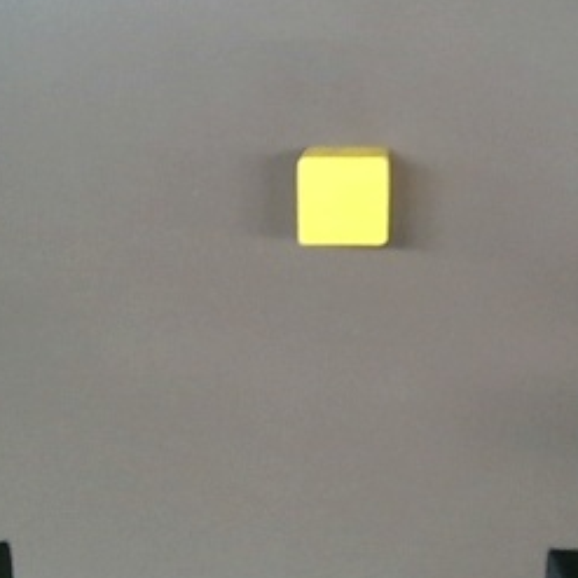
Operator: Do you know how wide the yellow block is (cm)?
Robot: roughly 5.0 cm
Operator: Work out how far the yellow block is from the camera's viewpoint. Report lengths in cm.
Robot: That's 50.0 cm.
